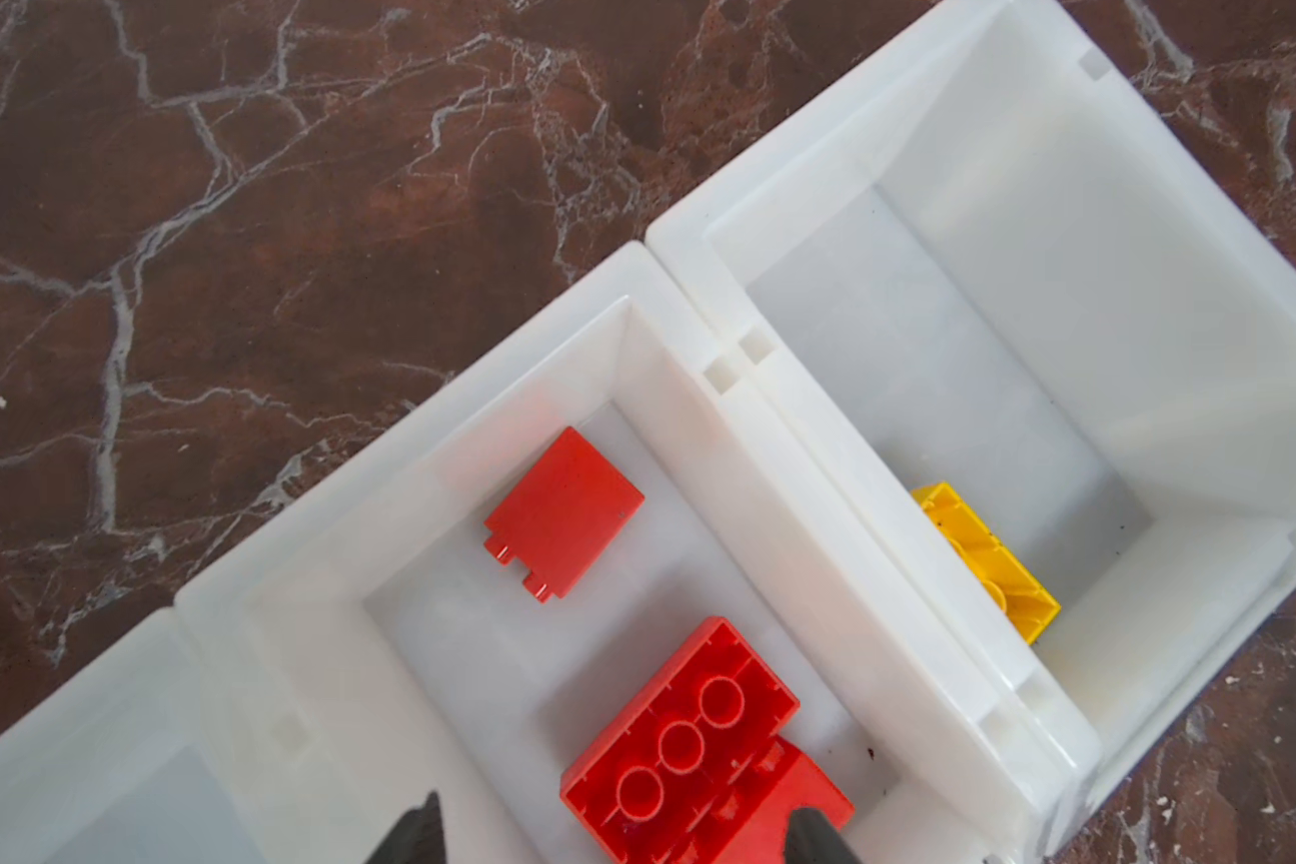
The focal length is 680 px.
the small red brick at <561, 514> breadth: 3.8 cm
